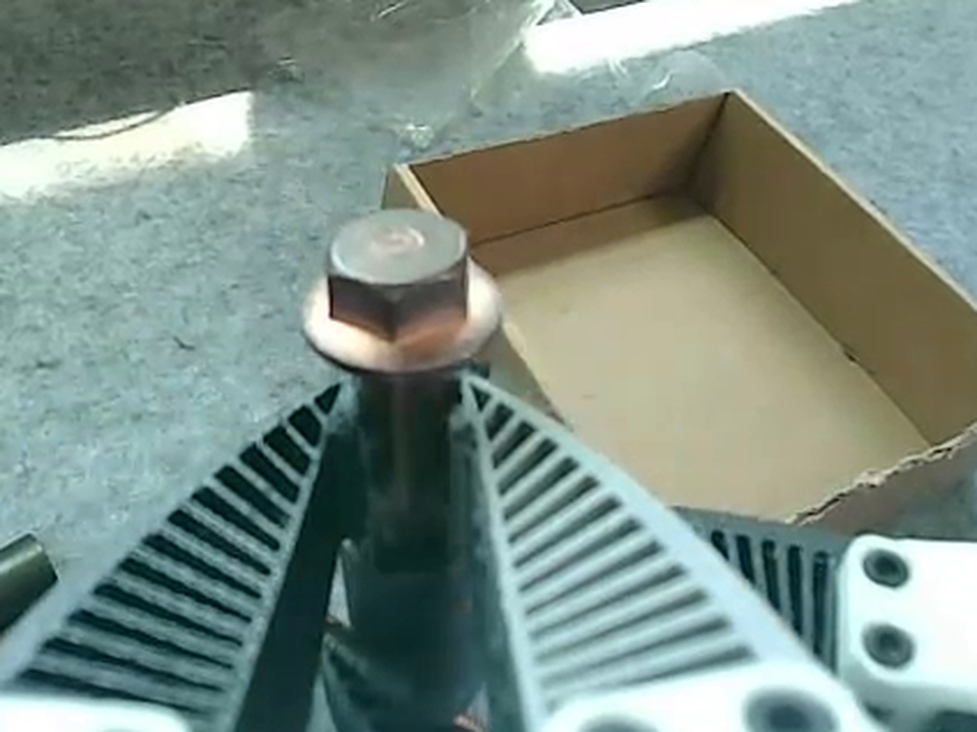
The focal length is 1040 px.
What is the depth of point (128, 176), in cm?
39.3
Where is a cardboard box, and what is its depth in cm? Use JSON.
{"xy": [717, 310], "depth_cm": 38.4}
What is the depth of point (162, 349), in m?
0.334
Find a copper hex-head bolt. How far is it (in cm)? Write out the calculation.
Location: (403, 303)
Endpoints: (401, 211), (401, 370)
Size in the image = 370 - 211 = 159 px
Physical size ≈ 1.8 cm
Depth = focal length * physical size / size in the image = 1040 * 1.8 / 159 = 11.8 cm
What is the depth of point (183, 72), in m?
0.448
